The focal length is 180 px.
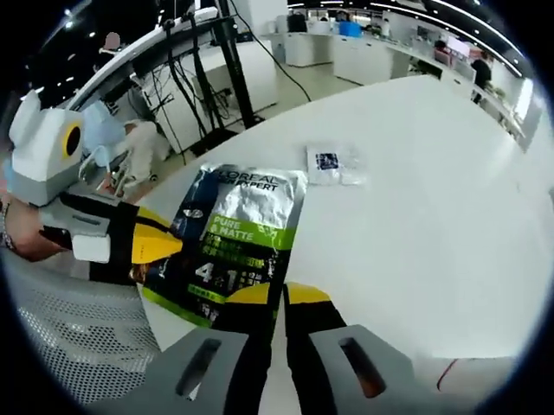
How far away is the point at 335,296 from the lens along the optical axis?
0.110m

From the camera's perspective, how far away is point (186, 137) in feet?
4.538

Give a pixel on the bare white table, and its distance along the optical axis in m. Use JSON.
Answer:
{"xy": [433, 215], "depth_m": 0.131}

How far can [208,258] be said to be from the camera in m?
0.135

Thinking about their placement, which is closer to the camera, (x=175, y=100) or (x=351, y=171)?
(x=351, y=171)

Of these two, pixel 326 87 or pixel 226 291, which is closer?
pixel 226 291

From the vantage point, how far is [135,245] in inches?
3.93

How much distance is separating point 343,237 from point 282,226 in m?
0.050

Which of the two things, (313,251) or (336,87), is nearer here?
(313,251)

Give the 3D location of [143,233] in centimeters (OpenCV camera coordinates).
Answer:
(-10.0, 2.2, 10.7)

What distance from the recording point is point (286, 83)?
2.111 metres

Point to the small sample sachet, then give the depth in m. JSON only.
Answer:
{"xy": [333, 164], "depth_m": 0.180}

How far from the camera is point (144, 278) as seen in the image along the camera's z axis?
0.419 ft

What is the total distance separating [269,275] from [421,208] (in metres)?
0.153

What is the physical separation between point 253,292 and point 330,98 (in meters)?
0.320

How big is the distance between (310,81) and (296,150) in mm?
2485

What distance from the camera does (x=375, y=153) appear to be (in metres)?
0.185

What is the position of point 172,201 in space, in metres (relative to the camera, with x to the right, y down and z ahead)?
(-0.121, -0.004, 0.184)

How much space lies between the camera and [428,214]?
0.132m
